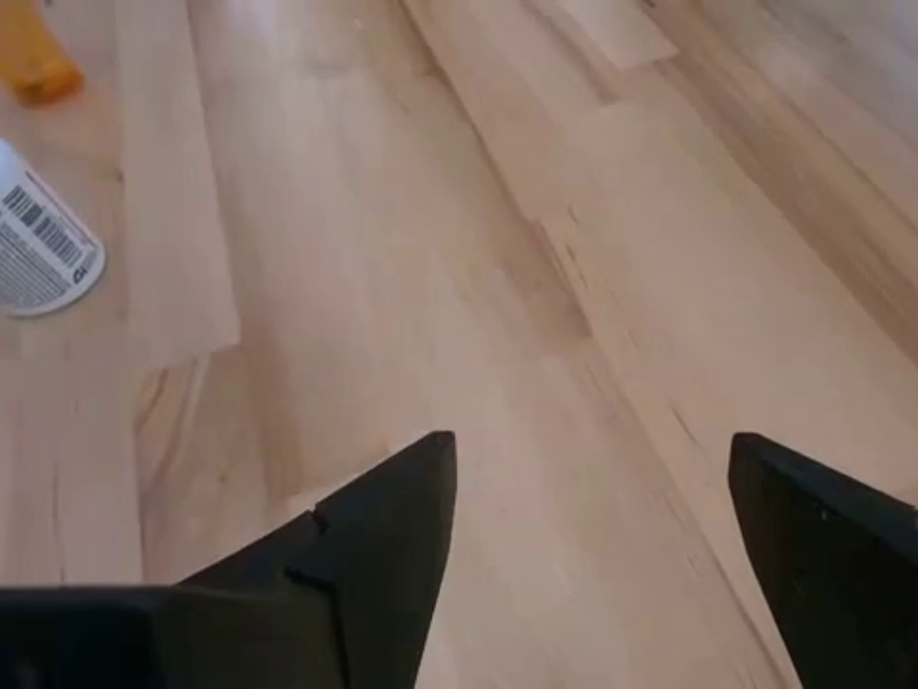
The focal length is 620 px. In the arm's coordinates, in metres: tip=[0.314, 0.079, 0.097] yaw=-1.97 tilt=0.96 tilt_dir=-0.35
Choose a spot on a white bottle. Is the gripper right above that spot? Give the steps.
White bottle: pixel (18, 245)
Spot straight below the gripper: (600, 602)
Error right in the picture: about -0.228 m
Error up in the picture: about 0.127 m
Picture right, in the arm's axes = (cos(yaw), sin(yaw)) = (cos(-1.97), sin(-1.97)) = (-0.389, -0.921)
Picture up, in the arm's axes = (-sin(yaw), cos(yaw)) = (0.921, -0.389)
Move = error right * picture right + error up * picture up = -0.228 * (-0.389, -0.921) + 0.127 * (0.921, -0.389) = (0.206, 0.161) m
New position = tip + move = (0.314, 0.079) + (0.206, 0.161) = (0.520, 0.240) m
Distance to move = sqrt(0.206^2 + 0.161^2) = 0.261 m
Lined up (within 0.02 m)? 0.261 >= 0.02, so no
